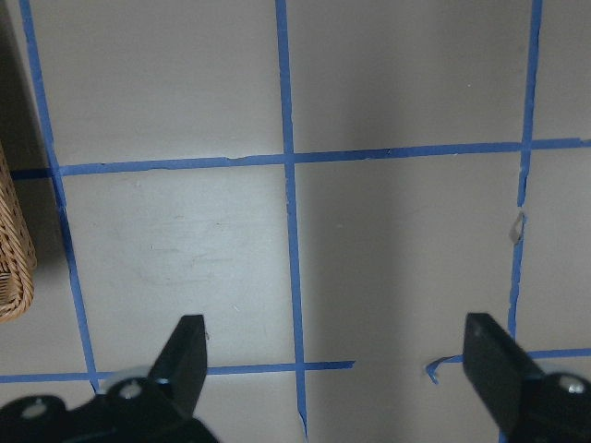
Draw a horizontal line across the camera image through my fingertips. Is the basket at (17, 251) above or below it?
above
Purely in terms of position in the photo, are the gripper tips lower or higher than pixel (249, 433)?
higher
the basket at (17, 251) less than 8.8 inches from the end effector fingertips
no
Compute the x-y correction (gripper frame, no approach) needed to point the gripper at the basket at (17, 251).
left: 11.0 inches / down: 1.5 inches
